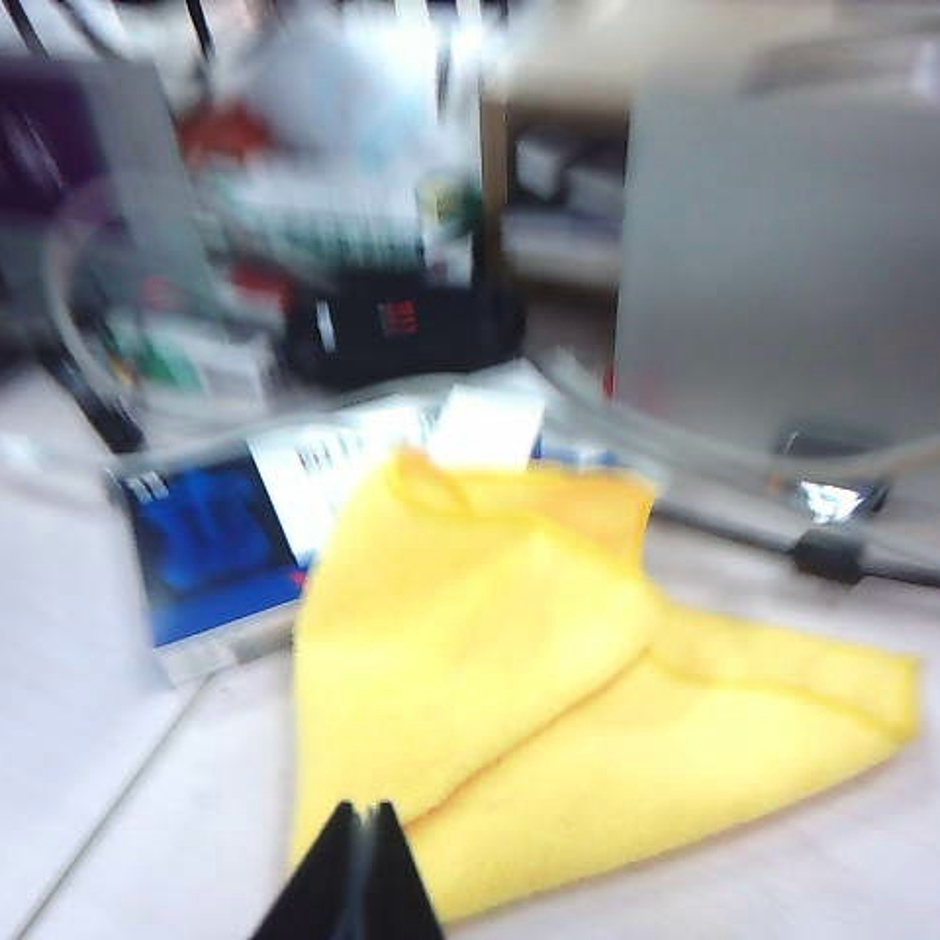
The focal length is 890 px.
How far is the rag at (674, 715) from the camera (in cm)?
27.1
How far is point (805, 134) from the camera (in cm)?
29.3
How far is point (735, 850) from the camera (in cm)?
25.5
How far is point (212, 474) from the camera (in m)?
0.36
